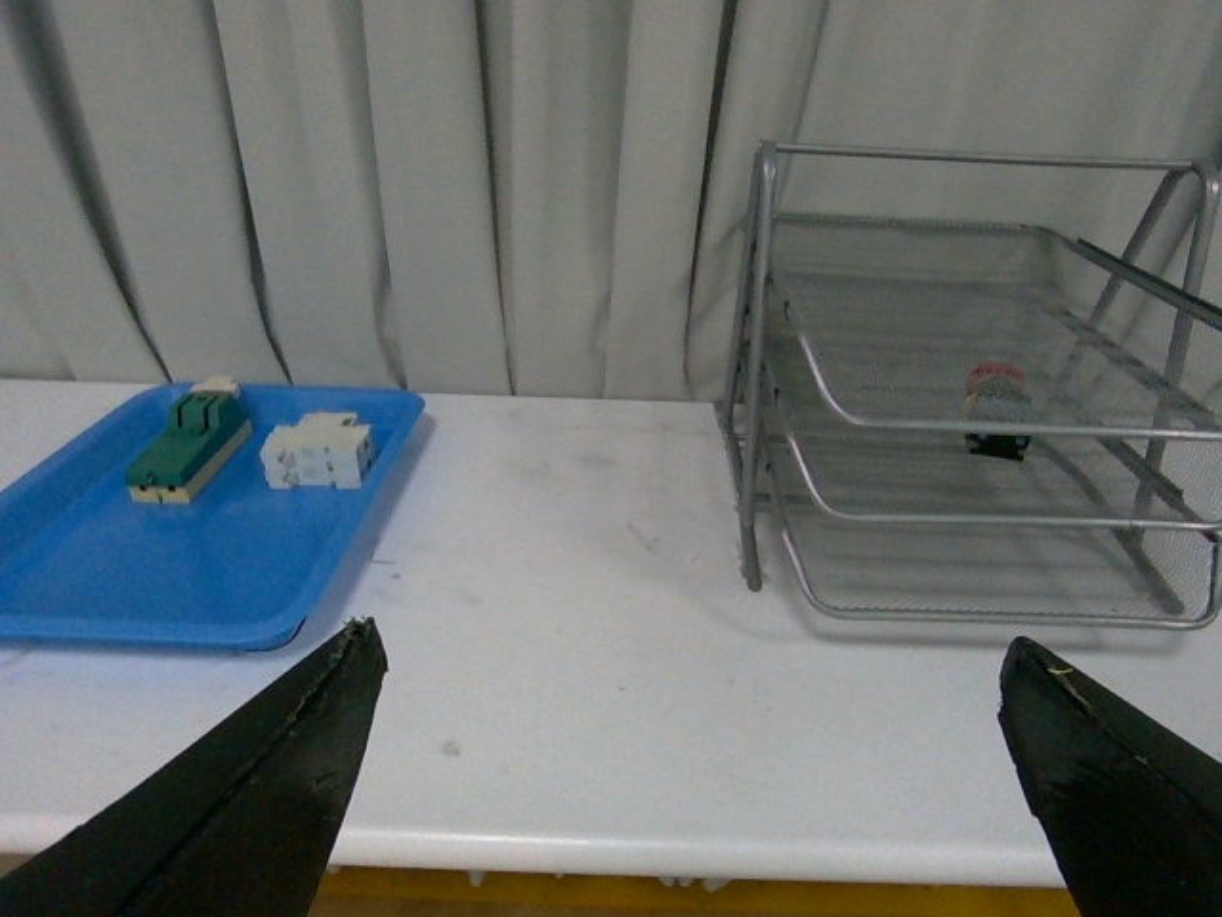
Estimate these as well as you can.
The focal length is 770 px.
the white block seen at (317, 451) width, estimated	8.7 cm
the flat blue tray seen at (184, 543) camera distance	54.5 cm
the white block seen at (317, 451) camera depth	60.4 cm
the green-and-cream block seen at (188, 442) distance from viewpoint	62.0 cm
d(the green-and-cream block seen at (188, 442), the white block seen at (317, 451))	11.5 cm
